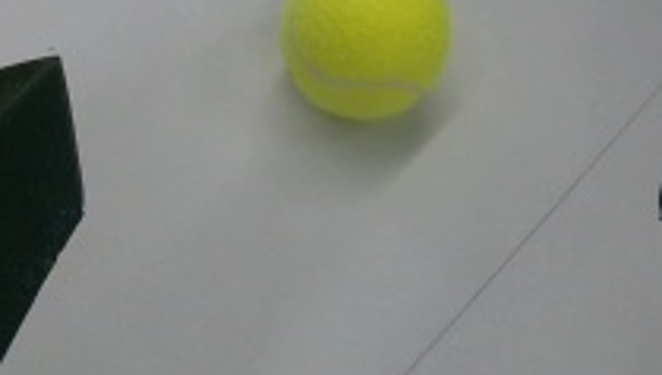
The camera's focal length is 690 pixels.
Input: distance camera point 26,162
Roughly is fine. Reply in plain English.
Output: The distance between the lens and point 26,162 is 8cm.
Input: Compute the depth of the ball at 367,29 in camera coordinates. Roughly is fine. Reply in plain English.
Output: The distance from the camera to the ball at 367,29 is 24cm.
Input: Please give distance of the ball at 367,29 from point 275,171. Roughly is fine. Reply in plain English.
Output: The actual distance between the ball at 367,29 and point 275,171 is close to 7cm.
